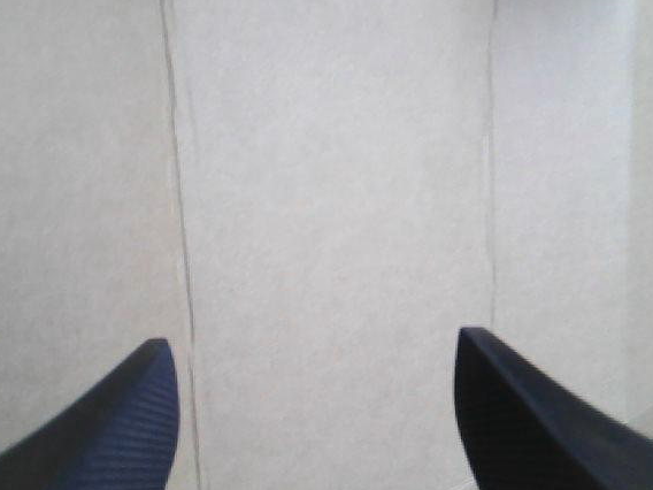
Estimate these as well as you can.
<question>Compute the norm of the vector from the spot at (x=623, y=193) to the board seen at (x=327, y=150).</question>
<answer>Approximately 25 cm</answer>
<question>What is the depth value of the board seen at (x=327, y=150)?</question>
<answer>Approximately 27 cm</answer>
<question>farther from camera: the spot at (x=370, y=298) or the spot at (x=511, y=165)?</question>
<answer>The spot at (x=511, y=165)</answer>
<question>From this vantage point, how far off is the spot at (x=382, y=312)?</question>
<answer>Approximately 30 cm</answer>
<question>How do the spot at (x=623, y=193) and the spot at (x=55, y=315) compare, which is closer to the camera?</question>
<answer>The spot at (x=55, y=315)</answer>
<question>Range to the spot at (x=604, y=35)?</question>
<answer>Approximately 38 cm</answer>
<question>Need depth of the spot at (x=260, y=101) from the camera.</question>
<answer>Approximately 25 cm</answer>
